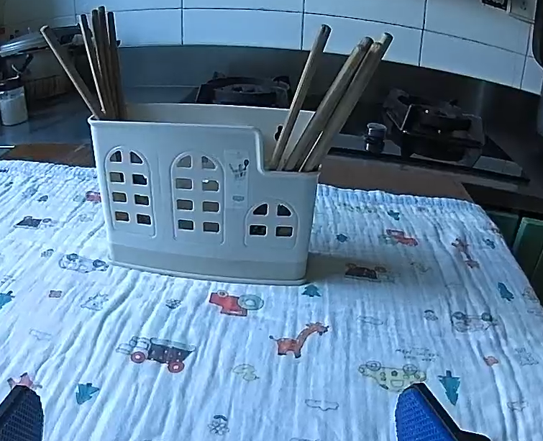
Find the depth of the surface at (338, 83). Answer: 10.8 inches.
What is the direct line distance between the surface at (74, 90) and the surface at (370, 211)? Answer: 37.7 inches.
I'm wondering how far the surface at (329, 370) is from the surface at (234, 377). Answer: 2.7 inches.
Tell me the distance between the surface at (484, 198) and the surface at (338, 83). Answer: 22.5 inches.
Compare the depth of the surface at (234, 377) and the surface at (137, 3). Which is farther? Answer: The surface at (137, 3).
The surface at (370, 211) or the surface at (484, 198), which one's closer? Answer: The surface at (370, 211).
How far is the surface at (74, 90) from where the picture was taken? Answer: 44.3 inches.
